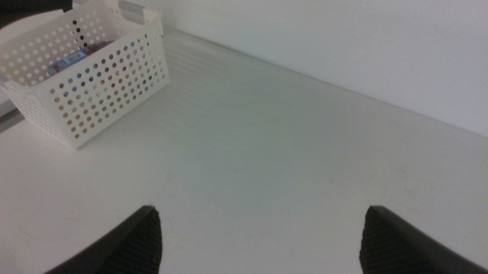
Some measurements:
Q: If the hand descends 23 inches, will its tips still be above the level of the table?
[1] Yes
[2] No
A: [2] No
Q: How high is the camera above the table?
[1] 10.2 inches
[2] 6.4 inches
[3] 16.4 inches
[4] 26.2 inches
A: [3] 16.4 inches
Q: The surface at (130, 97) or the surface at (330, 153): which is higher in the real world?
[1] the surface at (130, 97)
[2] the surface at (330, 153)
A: [1] the surface at (130, 97)
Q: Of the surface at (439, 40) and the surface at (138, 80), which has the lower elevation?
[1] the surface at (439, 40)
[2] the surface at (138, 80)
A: [2] the surface at (138, 80)
